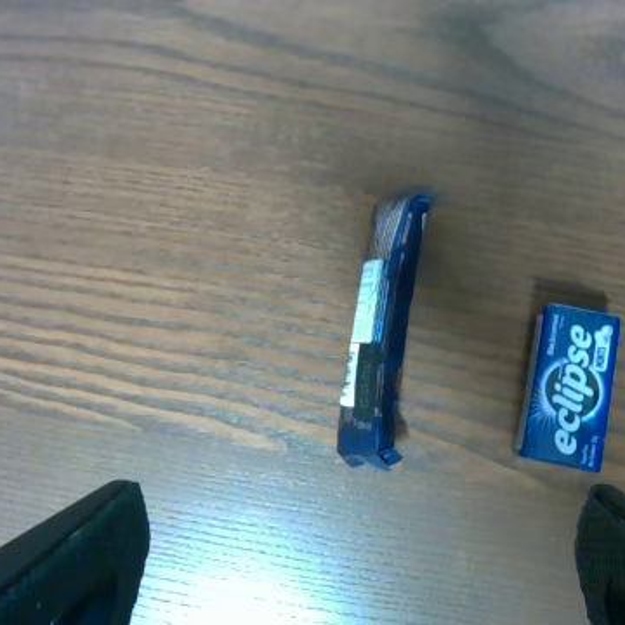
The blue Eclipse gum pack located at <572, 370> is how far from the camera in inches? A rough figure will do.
Approximately 11 inches.
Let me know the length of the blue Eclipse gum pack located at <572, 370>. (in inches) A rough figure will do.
Approximately 3 inches.
